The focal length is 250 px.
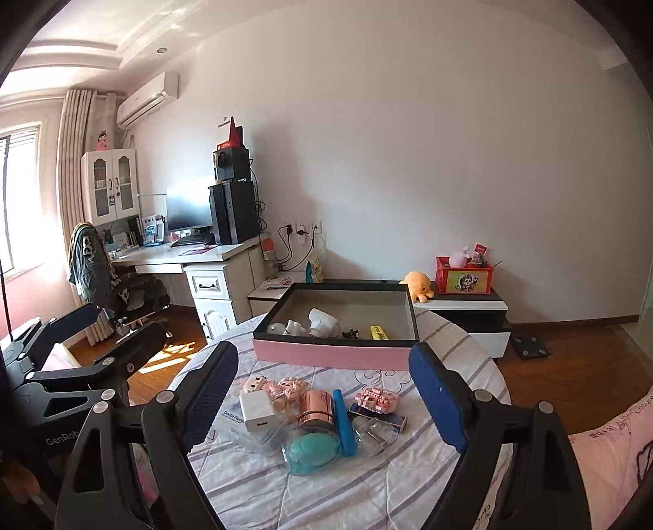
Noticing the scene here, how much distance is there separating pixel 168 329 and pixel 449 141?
258.9 cm

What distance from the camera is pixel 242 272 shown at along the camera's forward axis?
1.388 metres

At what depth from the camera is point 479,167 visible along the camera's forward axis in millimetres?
1201

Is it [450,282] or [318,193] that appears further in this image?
[318,193]

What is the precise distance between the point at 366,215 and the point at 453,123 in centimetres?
83.6

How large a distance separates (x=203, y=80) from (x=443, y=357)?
2345mm

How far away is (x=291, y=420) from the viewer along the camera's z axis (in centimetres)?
28.0

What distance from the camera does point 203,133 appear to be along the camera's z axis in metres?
1.555

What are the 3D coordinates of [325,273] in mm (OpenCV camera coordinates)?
(24, -37, 1684)

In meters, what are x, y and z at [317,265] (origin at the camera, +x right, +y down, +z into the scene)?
(-0.028, -0.083, 1.539)

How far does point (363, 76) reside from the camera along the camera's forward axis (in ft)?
3.883

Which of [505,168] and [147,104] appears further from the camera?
[147,104]

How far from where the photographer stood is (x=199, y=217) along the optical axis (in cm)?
161.1

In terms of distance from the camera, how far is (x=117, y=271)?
1.566 meters

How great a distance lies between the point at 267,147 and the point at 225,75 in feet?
2.622

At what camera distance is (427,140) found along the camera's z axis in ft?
4.066

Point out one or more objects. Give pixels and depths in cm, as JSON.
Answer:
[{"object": "yellow highlighter", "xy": [378, 332], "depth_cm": 46.1}, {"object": "pink box", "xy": [331, 355], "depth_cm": 39.5}, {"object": "white plug adapter", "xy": [258, 411], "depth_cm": 25.6}, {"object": "copper-capped teal jar", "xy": [314, 438], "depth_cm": 24.3}, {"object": "orange plush", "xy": [418, 285], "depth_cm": 125.3}]

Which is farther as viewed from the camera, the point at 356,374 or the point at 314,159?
the point at 314,159
